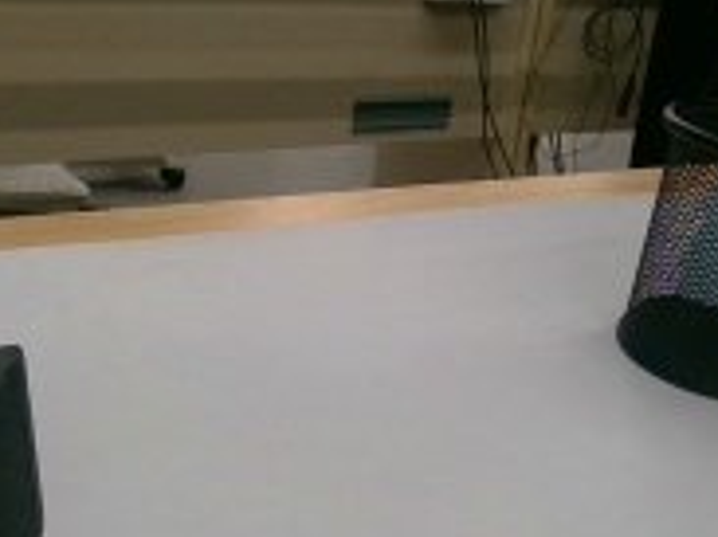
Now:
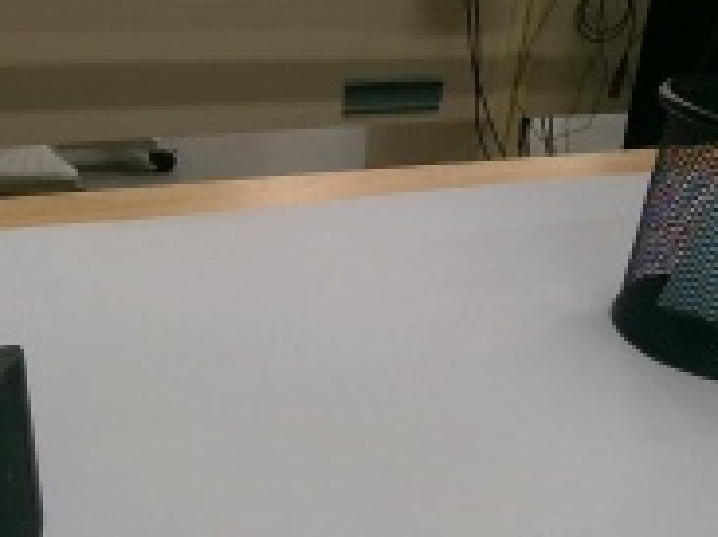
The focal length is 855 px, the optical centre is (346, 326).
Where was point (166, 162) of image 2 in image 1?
[176, 179]
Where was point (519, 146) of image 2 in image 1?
[527, 165]
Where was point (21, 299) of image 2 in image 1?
[31, 317]
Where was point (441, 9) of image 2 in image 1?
[450, 29]
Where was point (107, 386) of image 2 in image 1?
[116, 403]
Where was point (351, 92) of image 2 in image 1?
[360, 110]
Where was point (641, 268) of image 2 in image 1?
[646, 288]
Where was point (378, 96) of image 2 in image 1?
[387, 114]
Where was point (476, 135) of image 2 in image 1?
[484, 153]
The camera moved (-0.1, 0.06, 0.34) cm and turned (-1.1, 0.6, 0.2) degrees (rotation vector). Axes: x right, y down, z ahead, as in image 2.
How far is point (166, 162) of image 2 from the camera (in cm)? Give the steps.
Match in image 1: (176, 179)
Lens distortion: small
Corrected for the turn = (176, 179) rotated by (1.1, -0.6, -0.2) degrees = (166, 162)
Disparity in x = 166 - 166 = 0 px, too small to triangulate
Estimated depth ≈ 220.1 cm
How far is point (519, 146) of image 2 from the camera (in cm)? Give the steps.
Match in image 1: (527, 165)
Lens distortion: small
Corrected for the turn = (527, 165) rotated by (1.1, -0.6, -0.2) degrees = (518, 148)
Disparity in y = 148 - 146 = 2 px, too small to triangulate
Estimated depth ≈ 178.4 cm
